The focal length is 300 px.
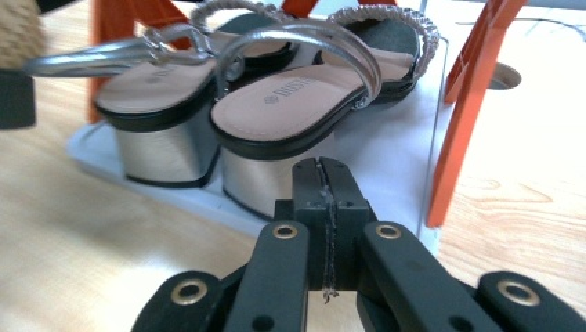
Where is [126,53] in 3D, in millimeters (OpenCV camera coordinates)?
(-70, -47, 126)

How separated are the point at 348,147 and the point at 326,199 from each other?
0.380 ft

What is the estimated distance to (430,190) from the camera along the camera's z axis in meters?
0.16

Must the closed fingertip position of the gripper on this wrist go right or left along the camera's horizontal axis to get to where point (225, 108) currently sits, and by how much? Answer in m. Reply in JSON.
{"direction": "left", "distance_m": 0.038}

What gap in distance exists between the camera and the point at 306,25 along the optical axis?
128 mm

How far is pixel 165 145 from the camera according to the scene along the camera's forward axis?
0.496 feet

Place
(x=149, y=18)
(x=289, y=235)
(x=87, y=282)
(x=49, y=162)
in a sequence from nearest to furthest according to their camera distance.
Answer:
1. (x=289, y=235)
2. (x=87, y=282)
3. (x=49, y=162)
4. (x=149, y=18)

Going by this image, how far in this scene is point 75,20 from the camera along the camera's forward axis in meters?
0.39

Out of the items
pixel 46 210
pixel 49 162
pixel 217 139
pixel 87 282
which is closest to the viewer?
pixel 217 139

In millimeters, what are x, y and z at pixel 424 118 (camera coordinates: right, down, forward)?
(90, -32, 204)

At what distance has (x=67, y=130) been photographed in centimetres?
23.2

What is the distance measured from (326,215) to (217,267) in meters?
0.10

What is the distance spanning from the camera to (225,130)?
123mm

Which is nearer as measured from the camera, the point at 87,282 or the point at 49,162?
the point at 87,282

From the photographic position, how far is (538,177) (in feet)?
0.58

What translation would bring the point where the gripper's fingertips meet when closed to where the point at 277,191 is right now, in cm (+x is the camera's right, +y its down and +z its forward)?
(-1.6, 0.5, 2.4)

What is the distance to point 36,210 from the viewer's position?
180mm

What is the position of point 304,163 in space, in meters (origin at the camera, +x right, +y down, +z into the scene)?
(0.005, -0.001, 0.122)

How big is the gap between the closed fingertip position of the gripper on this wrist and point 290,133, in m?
0.02

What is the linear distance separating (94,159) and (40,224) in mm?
47

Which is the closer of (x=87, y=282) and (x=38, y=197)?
(x=87, y=282)

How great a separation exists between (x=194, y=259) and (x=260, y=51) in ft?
0.57

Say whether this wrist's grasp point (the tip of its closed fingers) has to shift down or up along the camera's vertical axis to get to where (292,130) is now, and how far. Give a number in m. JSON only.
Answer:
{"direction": "up", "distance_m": 0.021}

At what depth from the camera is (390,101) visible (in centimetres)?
21.9

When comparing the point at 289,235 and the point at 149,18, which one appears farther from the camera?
the point at 149,18

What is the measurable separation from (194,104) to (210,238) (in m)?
0.07

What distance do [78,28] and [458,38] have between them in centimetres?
43.9
